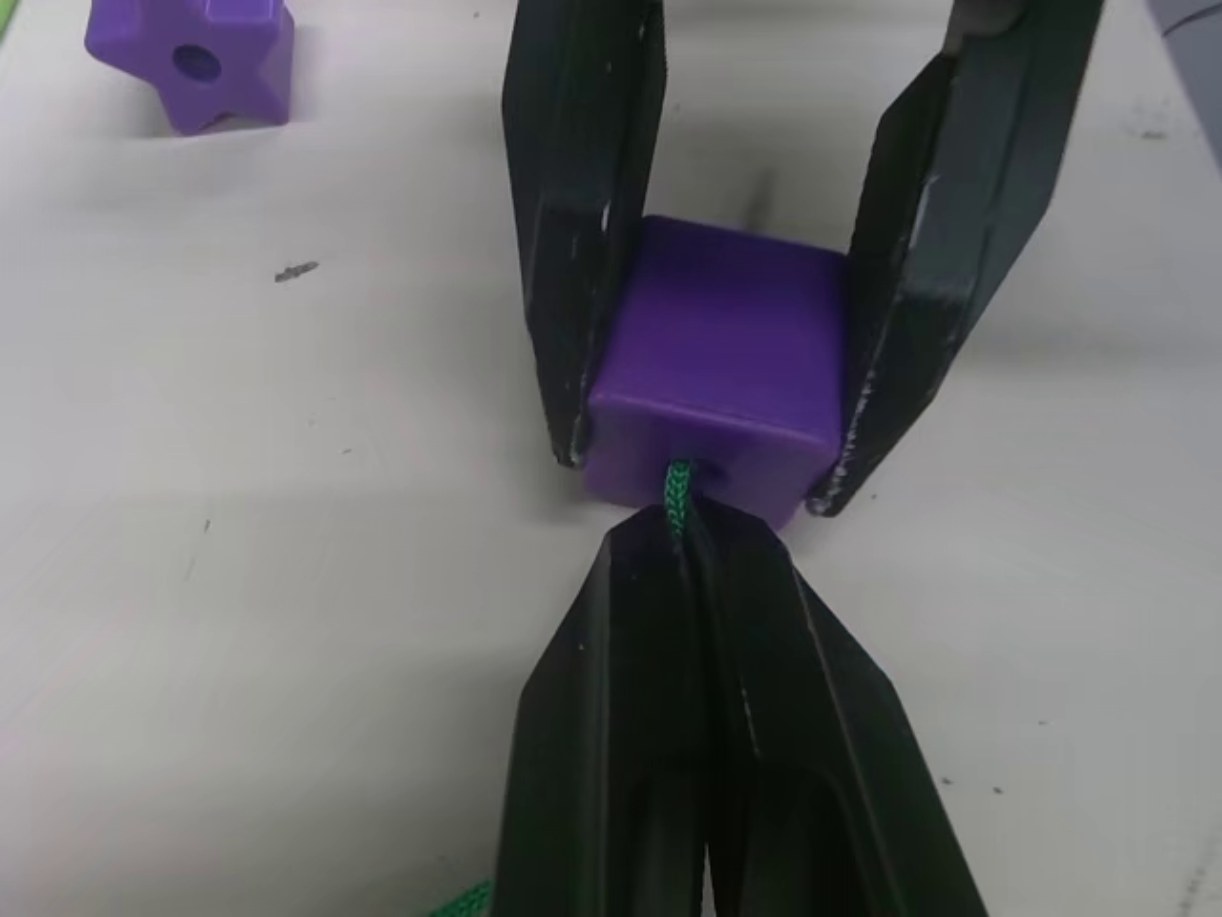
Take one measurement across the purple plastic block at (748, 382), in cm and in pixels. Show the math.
True size ≈ 2.7 cm
Opposite edges: (605, 354), (840, 400)
Apparent size = √((840 − 605)² + (400 − 354)²) = 239 px
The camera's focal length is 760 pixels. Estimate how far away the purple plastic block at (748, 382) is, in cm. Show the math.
Distance = focal length × true size / apparent size = 760 × 2.7 / 239 = 8.6 cm
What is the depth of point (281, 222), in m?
0.14
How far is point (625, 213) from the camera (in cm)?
8.3
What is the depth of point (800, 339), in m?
0.09
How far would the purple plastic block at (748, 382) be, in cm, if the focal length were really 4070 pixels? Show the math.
Distance = focal length × true size / apparent size = 4070 × 2.7 / 239 = 46.0 cm
